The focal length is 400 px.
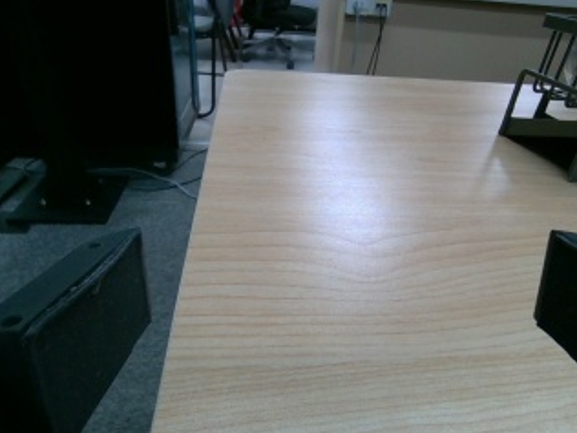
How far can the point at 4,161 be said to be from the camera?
1322 mm

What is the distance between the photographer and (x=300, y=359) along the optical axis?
154mm

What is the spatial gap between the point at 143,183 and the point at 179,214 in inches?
10.06

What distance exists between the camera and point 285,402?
0.139 metres

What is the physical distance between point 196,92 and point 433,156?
1803 mm

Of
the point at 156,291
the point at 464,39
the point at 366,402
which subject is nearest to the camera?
the point at 366,402

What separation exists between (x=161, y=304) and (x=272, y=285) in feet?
3.019

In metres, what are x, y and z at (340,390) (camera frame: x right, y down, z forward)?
(0.019, 0.063, 0.144)

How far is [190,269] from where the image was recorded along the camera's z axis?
19.2 cm

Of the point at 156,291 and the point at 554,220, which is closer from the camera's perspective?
the point at 554,220

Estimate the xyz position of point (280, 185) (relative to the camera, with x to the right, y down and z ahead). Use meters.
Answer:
(-0.005, -0.020, 0.263)

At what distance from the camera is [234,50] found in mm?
3233

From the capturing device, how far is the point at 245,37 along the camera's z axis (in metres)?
3.580

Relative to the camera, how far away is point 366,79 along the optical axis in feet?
1.616

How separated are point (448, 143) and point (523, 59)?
5.462 feet

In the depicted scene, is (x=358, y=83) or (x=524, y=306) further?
(x=358, y=83)

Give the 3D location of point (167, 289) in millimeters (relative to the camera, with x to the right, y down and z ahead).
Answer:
(-324, 196, 1074)

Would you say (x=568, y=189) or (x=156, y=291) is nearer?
(x=568, y=189)

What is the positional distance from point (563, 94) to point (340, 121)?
0.182 meters

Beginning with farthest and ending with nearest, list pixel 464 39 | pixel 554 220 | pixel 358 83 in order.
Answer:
pixel 464 39, pixel 358 83, pixel 554 220

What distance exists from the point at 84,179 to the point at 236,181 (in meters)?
1.241

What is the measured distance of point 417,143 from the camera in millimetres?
334

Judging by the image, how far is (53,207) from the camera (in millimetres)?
1311
